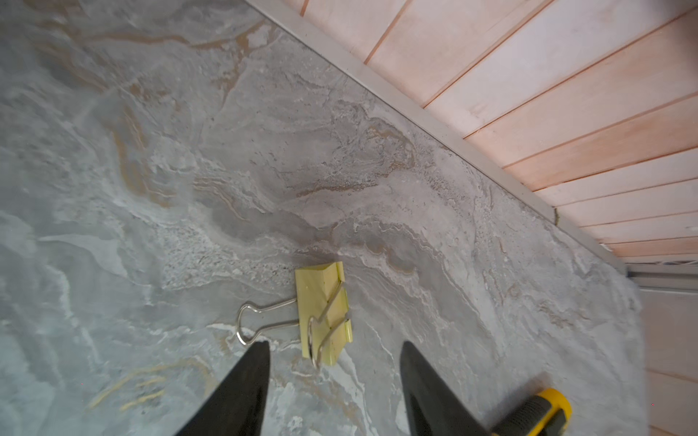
Work out whether the surface at (282, 232) or the yellow-and-black utility knife seen at (544, 411) is the more distant one.
Answer:
The yellow-and-black utility knife seen at (544, 411)
How far are the yellow-and-black utility knife seen at (544, 411) and the surface at (282, 232) from each other?
Answer:
28.0cm
Let me know the depth of the surface at (545, 405).
Answer:
22.5cm
Is it the case that the surface at (465, 139) lies farther from the camera than the surface at (228, 138)?
Answer:
Yes
is the surface at (289, 335) nearer to camera compared to the surface at (332, 169)
Answer:
Yes
distance camera the surface at (184, 48)
Answer:
15.3cm
How long would a straight line from the surface at (332, 169) to the surface at (289, 335) be?
Answer:
11.0cm
